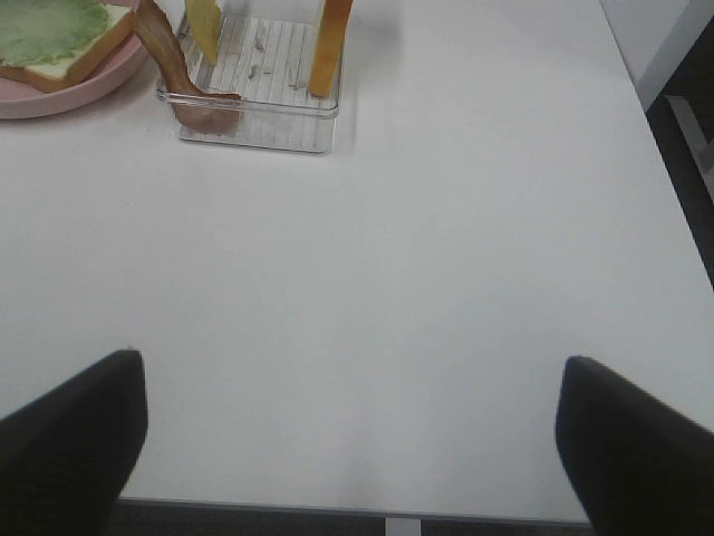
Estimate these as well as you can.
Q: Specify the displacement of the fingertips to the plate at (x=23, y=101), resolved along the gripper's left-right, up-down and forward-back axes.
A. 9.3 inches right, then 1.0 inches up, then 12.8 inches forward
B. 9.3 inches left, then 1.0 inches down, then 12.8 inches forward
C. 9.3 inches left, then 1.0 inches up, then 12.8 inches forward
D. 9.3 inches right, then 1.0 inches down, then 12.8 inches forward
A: C
